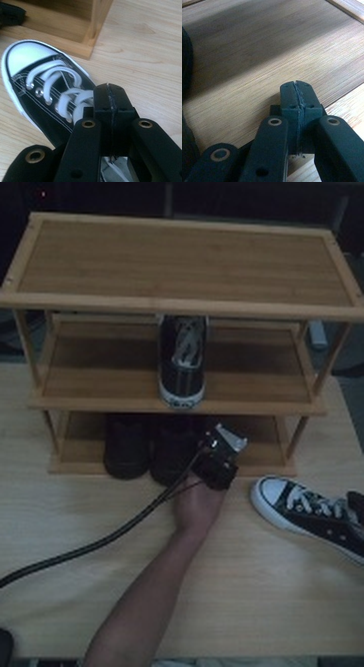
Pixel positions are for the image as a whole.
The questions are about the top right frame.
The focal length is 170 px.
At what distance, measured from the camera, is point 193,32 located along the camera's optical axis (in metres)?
0.170

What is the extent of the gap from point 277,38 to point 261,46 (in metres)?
0.018

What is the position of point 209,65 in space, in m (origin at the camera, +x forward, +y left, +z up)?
(0.145, 0.055, 0.022)

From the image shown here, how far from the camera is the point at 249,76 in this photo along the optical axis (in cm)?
13.4

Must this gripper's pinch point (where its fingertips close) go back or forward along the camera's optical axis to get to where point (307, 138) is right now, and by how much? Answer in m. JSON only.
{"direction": "back", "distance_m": 0.035}

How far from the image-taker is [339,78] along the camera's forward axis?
125 millimetres

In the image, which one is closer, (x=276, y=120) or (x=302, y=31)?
(x=276, y=120)

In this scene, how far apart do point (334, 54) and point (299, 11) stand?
67 mm

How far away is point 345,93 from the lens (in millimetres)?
118

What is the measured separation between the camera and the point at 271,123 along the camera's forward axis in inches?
2.77

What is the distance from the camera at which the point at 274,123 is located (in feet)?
0.233

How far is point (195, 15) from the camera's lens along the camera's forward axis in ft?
0.611

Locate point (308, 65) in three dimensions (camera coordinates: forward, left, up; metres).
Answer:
(0.135, -0.029, 0.021)

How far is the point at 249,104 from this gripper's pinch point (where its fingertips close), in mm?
32

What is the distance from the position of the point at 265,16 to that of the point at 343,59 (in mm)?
95

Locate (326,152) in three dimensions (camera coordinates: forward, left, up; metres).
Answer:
(0.062, -0.020, -0.023)

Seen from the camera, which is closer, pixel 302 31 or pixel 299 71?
pixel 299 71

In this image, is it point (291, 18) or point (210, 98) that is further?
point (291, 18)

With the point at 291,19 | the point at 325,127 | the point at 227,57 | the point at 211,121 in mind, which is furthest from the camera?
the point at 291,19

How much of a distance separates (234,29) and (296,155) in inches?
5.37

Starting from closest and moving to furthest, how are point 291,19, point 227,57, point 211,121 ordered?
point 211,121 < point 227,57 < point 291,19

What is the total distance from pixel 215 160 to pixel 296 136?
0.038m

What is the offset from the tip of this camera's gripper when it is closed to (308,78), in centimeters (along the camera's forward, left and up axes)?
(1.5, -1.4, 1.7)

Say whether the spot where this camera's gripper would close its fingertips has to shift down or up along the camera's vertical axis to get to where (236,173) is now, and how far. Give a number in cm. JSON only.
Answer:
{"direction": "down", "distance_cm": 2.0}

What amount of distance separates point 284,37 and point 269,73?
4.4cm

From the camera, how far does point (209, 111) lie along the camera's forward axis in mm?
121

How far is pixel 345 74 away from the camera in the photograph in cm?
12.6
